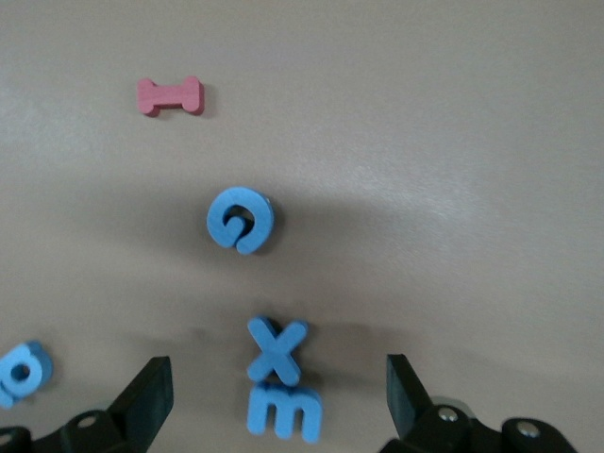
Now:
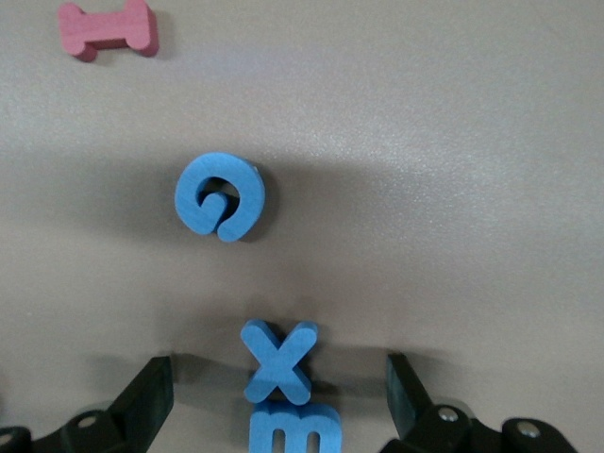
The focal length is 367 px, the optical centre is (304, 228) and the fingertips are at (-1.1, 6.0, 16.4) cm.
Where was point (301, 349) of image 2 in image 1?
[293, 341]
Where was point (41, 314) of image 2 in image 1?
[97, 302]
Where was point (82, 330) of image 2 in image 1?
[128, 315]
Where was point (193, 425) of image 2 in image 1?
[206, 394]
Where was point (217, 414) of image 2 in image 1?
[225, 387]
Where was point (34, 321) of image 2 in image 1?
[92, 306]
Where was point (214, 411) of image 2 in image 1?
[223, 385]
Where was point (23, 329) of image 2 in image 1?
[83, 312]
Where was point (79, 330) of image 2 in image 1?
[125, 315]
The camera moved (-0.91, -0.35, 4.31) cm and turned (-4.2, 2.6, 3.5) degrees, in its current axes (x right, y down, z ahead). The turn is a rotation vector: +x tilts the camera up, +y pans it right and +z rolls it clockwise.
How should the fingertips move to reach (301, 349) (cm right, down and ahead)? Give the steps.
In image 1: (293, 341)
Lens distortion: small
Without the rotation = (293, 341) rotated by (4.2, -2.6, -3.5) degrees = (283, 313)
Parallax in y = 313 - 349 = -36 px
Pixels from centre = 313 - 228 = 85 px
Depth = (focal length · move down - pixels from centre · move ahead) / parallax = (367 · (-0.35) - 85 · 4.31) / (-36) = (-128.45 - 366.35) / (-36) = -494.8 / (-36) = 13.7 cm
Right of the camera = (x - centre x) · depth / focal length = (301 - 304) · 13.7 / 367 = -0.1 cm
Down from the camera = (y - centre y) · depth / focal length = (349 - 228) · 13.7 / 367 = 4.5 cm
From the fingertips = (right, down, depth) - fingertips = (-0.1, 4.5, 13.7) - (-1.1, 6.0, 16.4) = (1.0, -1.5, -2.7) cm
If I closed now, would that point be between the fingertips? maybe
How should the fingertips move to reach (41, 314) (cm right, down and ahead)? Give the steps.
In image 1: (97, 302)
Lens distortion: small
Without the rotation = (97, 302) rotated by (4.2, -2.6, -3.5) degrees = (82, 289)
Parallax in x = 82 - 41 = 41 px
Pixels from centre = 82 - 304 = -222 px
Depth = (focal length · move right - pixels from centre · move ahead) / parallax = (367 · (-0.91) - (-222) · 4.31) / 41 = (-333.97 - (-956.82)) / 41 = 622.85 / 41 = 15.2 cm
Right of the camera ≈ -11.1 cm
Down from the camera ≈ 3.6 cm
From the fingertips = (right, down, depth) - fingertips = (-11.1, 3.6, 15.2) - (-1.1, 6.0, 16.4) = (-10.0, -2.4, -1.2) cm
If I closed now, would that point be between the fingertips? no
